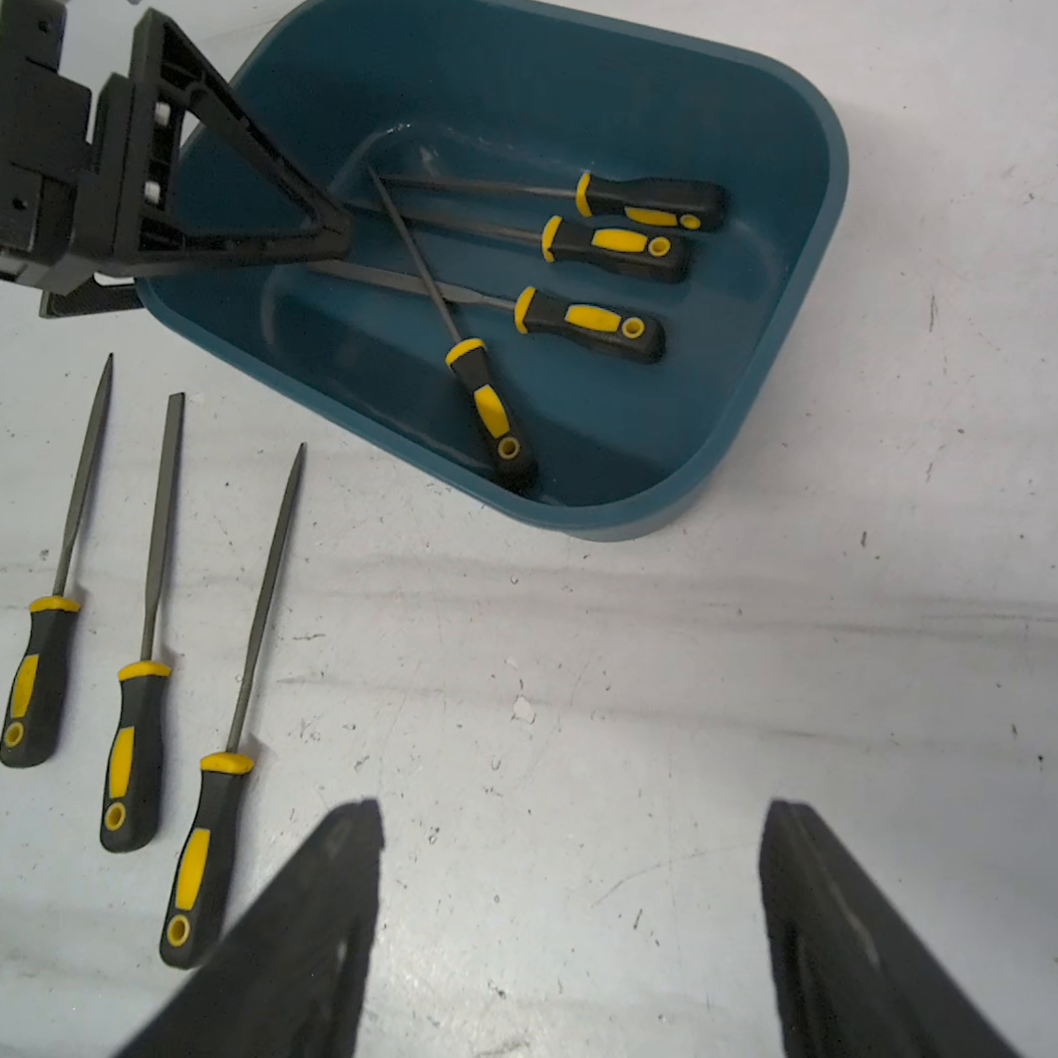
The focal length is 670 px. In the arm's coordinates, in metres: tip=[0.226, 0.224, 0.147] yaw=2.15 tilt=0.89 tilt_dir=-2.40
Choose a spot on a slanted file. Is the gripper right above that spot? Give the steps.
Slanted file: at (452, 334)
Where the gripper would land: (663, 803)
Gap right in the picture: about -0.082 m
Gap up in the picture: about 0.168 m
Picture right, in the arm's axes = (cos(yaw), sin(yaw)) = (cos(2.15), sin(2.15)) = (-0.547, 0.837)
Picture up, in the arm's axes = (-sin(yaw), cos(yaw)) = (-0.837, -0.547)
Move = gap right * picture right + gap up * picture up = -0.082 * (-0.547, 0.837) + 0.168 * (-0.837, -0.547) = (-0.096, -0.161) m
Goal = tip + move = (0.226, 0.224) + (-0.096, -0.161) = (0.130, 0.063) m
Length of the move = sqrt((-0.096)^2 + (-0.161)^2) = 0.187 m
Lined up (within 0.02 m)? 0.187 >= 0.02, so no
